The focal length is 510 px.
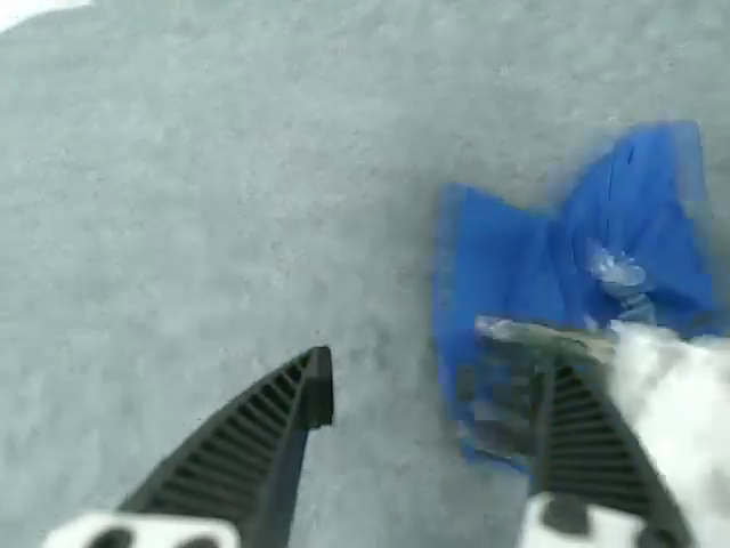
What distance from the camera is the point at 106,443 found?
1.005ft

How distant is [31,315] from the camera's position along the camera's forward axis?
1.069ft

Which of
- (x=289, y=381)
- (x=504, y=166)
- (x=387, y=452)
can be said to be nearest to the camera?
(x=289, y=381)

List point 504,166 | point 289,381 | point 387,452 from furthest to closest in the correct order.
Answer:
point 504,166, point 387,452, point 289,381

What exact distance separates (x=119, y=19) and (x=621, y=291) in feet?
1.254

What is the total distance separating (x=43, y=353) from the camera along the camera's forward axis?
320 millimetres

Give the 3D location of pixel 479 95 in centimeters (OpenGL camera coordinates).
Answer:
(7.9, 12.1, -34.7)

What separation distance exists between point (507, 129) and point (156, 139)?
0.234 meters

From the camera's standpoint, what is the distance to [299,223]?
332 mm

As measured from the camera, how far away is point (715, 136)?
335mm

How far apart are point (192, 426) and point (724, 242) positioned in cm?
34.4

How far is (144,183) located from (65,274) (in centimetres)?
7.6

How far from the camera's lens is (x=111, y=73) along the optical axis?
0.361 meters

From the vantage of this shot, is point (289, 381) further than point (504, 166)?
No

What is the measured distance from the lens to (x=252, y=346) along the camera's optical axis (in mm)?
316

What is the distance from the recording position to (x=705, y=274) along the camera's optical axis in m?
0.304

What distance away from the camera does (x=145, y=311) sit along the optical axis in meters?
0.324

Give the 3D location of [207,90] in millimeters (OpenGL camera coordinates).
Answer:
(-107, 127, -355)

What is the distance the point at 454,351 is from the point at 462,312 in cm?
2.4

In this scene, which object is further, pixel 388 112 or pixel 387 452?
pixel 388 112

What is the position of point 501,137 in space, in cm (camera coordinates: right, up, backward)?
(9.1, 9.1, -34.0)

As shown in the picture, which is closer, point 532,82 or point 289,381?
point 289,381

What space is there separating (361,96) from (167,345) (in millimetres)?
206
